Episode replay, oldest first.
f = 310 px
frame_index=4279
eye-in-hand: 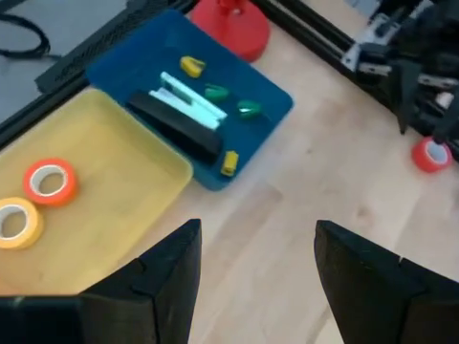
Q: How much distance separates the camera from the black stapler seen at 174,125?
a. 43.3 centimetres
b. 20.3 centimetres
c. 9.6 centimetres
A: a.
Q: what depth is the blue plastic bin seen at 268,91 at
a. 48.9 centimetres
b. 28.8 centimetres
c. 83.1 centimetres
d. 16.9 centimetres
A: a.
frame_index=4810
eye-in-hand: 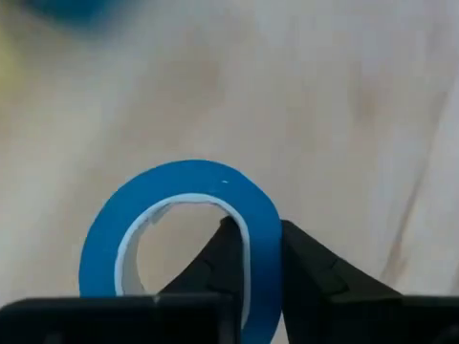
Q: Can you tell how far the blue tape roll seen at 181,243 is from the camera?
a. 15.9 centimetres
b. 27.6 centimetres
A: a.
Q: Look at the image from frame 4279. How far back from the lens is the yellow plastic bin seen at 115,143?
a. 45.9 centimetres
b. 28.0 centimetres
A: a.
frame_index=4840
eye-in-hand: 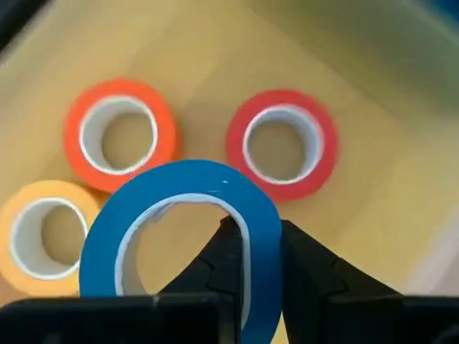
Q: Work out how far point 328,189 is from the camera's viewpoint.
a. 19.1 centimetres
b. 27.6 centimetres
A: a.
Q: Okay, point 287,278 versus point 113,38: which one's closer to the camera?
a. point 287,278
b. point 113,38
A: a.
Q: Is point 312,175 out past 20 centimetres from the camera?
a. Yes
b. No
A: b.
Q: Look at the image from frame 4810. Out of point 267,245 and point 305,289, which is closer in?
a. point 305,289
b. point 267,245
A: a.
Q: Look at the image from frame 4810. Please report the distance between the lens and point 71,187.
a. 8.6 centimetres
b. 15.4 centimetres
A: b.
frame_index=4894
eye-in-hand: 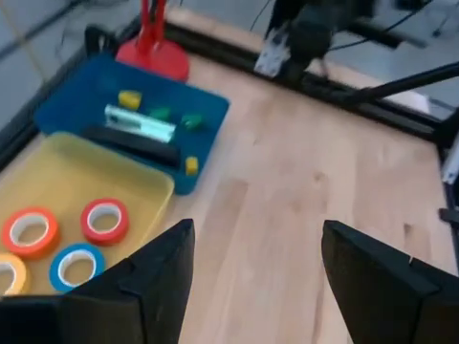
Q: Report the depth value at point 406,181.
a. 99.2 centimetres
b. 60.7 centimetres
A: b.
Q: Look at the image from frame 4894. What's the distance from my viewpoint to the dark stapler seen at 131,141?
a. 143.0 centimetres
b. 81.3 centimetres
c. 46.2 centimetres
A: c.
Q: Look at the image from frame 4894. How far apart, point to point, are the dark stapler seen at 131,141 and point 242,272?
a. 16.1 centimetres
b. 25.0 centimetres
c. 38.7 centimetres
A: b.
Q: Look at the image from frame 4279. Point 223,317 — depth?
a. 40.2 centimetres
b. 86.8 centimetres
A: a.
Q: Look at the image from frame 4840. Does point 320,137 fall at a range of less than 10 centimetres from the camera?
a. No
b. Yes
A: a.
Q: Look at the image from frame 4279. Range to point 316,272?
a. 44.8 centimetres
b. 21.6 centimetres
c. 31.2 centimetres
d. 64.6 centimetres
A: a.
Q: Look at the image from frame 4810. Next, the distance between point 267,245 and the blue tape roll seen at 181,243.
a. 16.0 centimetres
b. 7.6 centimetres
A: b.
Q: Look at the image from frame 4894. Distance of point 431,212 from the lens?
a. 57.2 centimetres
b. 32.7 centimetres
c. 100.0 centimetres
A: a.
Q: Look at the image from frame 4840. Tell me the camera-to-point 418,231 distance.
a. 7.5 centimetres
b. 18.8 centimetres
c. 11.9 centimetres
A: b.
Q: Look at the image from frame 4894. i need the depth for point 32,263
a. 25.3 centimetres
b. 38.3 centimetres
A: b.
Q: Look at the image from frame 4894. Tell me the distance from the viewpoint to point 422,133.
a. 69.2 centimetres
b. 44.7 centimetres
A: a.
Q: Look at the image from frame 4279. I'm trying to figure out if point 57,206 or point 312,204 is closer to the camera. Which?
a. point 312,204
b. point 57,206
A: b.
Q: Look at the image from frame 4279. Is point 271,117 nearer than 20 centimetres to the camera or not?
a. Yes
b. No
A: b.
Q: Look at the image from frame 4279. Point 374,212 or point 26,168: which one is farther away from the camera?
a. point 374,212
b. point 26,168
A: a.
